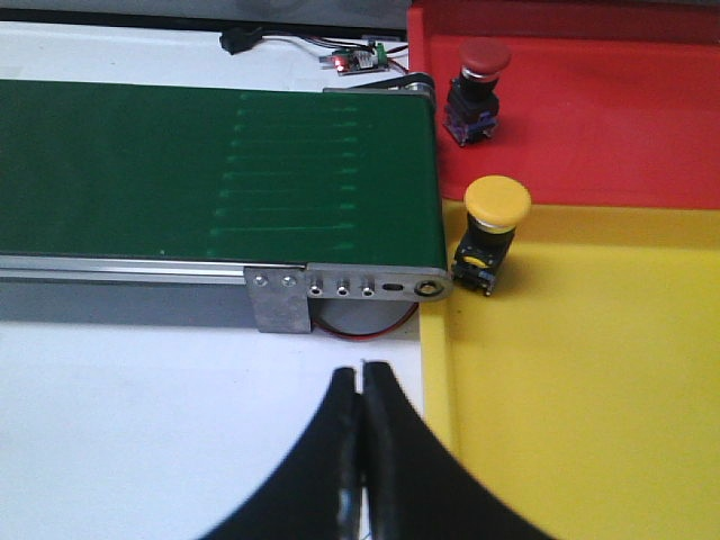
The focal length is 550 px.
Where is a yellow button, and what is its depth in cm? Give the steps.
Location: (496, 199)
Edges: (465, 201), (530, 201)
Size in pixels = 530 − 465 = 65 px
Actual size ≈ 3.7 cm
Distance = focal length × actual size ÷ size in pixels = 550 × 3.7 ÷ 65 = 31.3 cm
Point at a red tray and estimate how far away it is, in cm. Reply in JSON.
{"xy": [609, 90], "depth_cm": 49.5}
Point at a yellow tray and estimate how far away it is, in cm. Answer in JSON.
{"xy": [574, 381], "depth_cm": 33.4}
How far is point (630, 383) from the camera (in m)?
0.334
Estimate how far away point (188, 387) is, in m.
0.330
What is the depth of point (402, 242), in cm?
30.9
